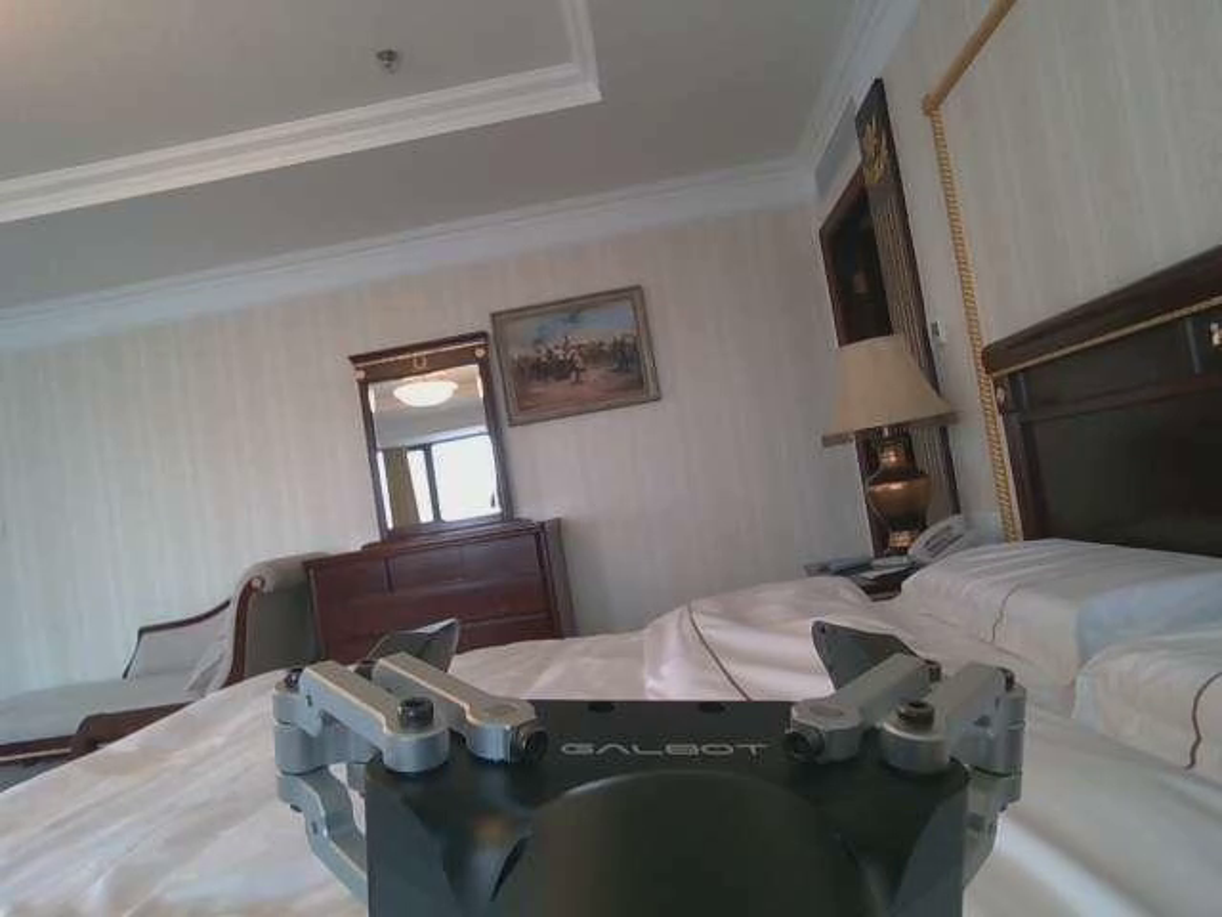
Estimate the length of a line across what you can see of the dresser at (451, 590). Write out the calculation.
Real size ≈ 113.2 cm
Endpoints: (316, 610), (565, 574)
Size in pixels = √((565 − 316)² + (610 − 574)²) = 252 px
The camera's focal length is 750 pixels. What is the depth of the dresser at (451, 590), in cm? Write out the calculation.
Depth = focal length × real size ÷ size in pixels = 750 × 113.2 ÷ 252 = 336.9 cm
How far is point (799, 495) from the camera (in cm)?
363.0
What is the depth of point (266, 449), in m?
3.83
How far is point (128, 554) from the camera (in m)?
3.86
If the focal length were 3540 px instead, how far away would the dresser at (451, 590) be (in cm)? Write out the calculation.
Depth = focal length × real size ÷ size in pixels = 3540 × 113.2 ÷ 252 = 1590.2 cm
